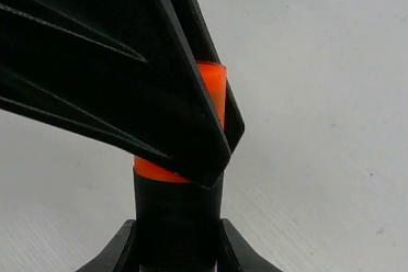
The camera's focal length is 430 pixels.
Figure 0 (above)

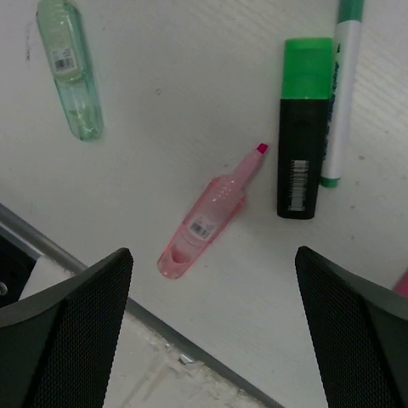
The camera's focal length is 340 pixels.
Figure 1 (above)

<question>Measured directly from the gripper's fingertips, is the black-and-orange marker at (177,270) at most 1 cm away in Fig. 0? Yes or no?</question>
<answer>no</answer>
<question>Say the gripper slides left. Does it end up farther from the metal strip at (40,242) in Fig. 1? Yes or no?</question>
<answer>no</answer>
